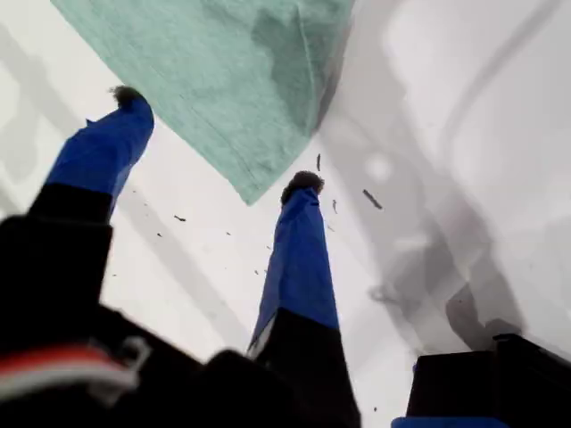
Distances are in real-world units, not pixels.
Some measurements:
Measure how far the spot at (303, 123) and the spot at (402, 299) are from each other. 5.1 inches
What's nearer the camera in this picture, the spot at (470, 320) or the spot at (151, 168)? the spot at (470, 320)
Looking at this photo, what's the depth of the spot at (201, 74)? 11.0 inches
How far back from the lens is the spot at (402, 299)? 11.2 inches
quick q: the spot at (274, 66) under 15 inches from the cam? yep
